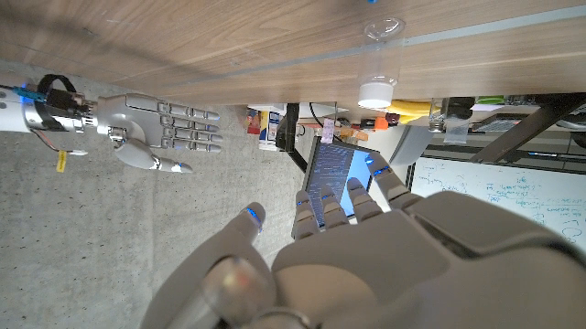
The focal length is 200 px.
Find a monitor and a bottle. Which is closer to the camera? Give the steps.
Monitor: pixel (336, 158), depth ≈ 81.5 cm
Bottle: pixel (383, 36), depth ≈ 23.1 cm
Compare the depths: 23.1 < 81.5
Answer: bottle
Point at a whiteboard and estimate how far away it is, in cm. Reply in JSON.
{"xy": [517, 188], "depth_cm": 137.7}
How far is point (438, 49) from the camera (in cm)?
26.0
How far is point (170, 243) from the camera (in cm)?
99.9
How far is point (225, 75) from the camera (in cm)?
46.9
